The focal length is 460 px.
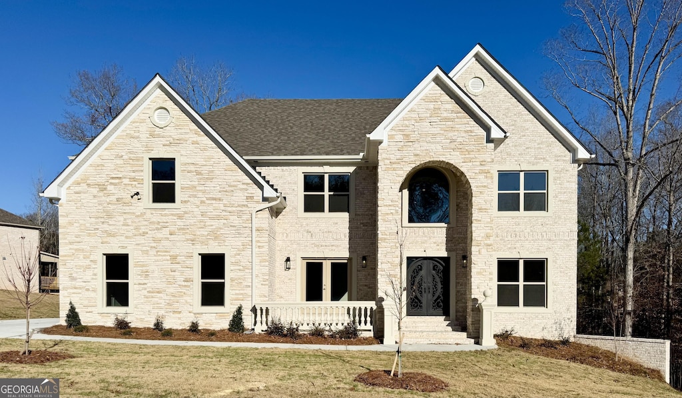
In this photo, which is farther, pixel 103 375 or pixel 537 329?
pixel 537 329

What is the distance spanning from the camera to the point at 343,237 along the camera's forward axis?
672 inches

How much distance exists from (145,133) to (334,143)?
22.2ft

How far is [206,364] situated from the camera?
10.6m

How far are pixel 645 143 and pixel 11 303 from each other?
34.3 m

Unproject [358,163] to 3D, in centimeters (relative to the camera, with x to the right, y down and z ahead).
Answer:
(66, -132, 1708)

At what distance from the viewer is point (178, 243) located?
15172 millimetres

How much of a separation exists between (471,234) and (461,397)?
6.72 meters

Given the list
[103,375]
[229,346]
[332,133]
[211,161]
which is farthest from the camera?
[332,133]

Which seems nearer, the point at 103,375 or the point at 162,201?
the point at 103,375

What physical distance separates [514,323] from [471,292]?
8.20 ft

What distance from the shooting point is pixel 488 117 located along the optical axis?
46.4 feet

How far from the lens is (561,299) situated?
15586 millimetres

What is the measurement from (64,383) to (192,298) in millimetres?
6298

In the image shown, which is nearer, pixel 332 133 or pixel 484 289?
pixel 484 289

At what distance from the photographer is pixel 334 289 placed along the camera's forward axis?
17.1 meters

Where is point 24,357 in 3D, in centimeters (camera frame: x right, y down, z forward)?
(-720, 360, 1039)

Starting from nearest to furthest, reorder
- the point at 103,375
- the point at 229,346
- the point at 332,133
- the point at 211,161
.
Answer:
the point at 103,375 < the point at 229,346 < the point at 211,161 < the point at 332,133

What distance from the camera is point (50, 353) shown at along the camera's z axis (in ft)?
36.1

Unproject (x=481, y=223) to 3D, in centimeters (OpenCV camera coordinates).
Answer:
(442, 76, 1441)

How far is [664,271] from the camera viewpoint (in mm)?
22266

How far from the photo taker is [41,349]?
1172 centimetres

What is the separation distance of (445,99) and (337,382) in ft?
30.3
